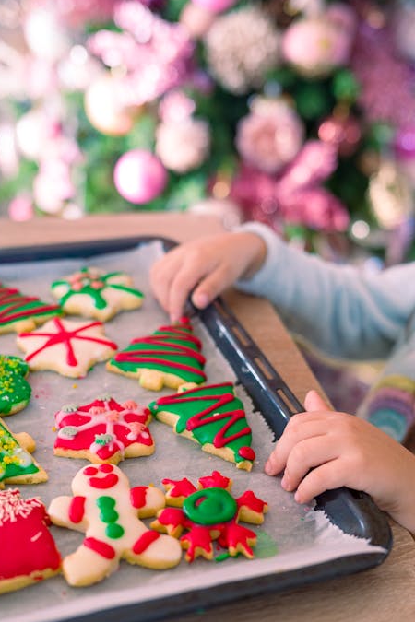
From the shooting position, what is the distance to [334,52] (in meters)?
1.60

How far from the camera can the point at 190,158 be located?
1.67 m

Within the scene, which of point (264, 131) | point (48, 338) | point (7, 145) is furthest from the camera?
point (7, 145)

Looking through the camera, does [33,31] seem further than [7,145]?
No

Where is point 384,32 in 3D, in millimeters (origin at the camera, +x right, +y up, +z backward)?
(411, 648, -1723)

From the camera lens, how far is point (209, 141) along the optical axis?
1.74 metres

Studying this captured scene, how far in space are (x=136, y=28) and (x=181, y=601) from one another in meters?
1.42

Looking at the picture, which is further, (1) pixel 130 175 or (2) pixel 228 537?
(1) pixel 130 175

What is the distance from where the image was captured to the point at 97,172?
180 cm

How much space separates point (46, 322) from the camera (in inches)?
34.8

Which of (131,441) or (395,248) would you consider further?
(395,248)

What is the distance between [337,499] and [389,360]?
528 millimetres

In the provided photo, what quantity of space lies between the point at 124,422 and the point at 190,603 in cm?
23

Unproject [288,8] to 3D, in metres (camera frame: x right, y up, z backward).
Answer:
(0.18, 0.68, -1.68)

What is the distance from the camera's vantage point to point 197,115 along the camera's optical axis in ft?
5.64

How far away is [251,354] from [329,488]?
0.23 meters

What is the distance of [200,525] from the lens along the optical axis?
56cm

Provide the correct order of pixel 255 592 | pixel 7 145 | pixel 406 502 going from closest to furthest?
pixel 255 592 → pixel 406 502 → pixel 7 145

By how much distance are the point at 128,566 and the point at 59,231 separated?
68 cm

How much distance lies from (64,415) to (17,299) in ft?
0.80

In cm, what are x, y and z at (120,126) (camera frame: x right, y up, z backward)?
(-20, 42, -169)

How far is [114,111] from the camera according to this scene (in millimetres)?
1656

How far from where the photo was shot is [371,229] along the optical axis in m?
1.87
